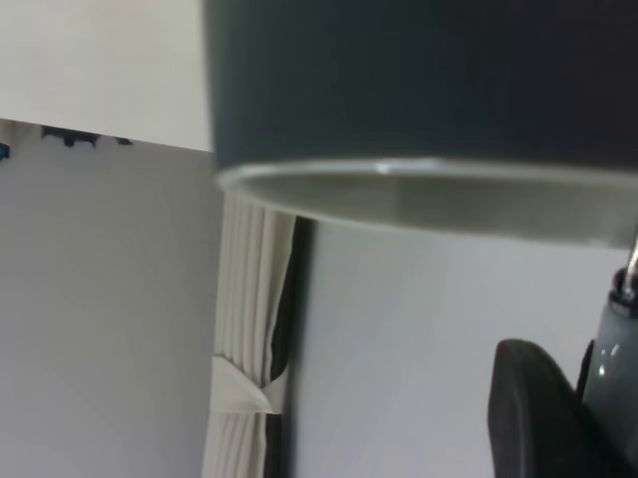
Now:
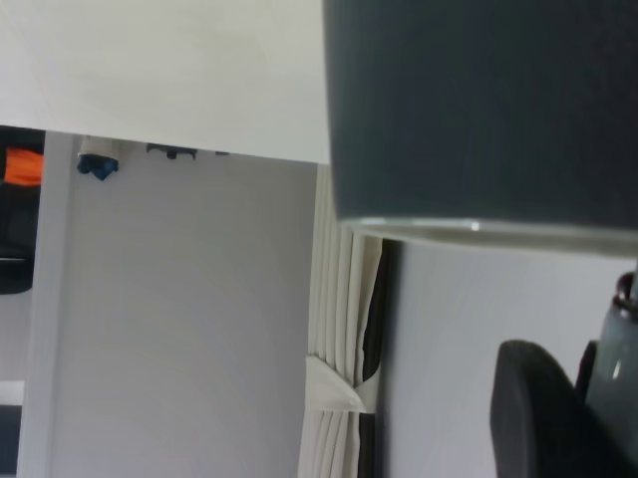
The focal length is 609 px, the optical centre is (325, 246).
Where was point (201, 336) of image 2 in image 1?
[99, 336]
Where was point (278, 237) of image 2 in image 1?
[185, 233]
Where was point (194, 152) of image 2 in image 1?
[94, 140]
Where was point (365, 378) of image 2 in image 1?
[272, 379]
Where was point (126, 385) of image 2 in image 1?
[13, 390]
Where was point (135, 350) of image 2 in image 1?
[24, 352]
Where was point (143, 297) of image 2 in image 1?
[34, 295]
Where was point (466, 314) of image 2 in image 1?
[374, 312]
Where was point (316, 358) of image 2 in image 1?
[223, 358]
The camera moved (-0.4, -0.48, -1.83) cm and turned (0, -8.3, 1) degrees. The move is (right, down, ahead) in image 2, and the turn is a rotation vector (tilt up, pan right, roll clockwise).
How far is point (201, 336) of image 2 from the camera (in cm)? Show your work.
Match in image 1: (99, 336)
Lens distortion: small
Corrected for the turn = (99, 336) rotated by (0, 8.3, -1) degrees = (196, 335)
Parallax in x = 196 - 201 = -5 px, too small to triangulate
Depth ≈ 140.5 cm
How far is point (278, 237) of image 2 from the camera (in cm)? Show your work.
Match in image 1: (185, 233)
Lens distortion: small
Corrected for the turn = (185, 233) rotated by (0, 8.3, -1) degrees = (275, 235)
Parallax in x = 275 - 278 = -3 px, too small to triangulate
Depth ≈ 146.1 cm
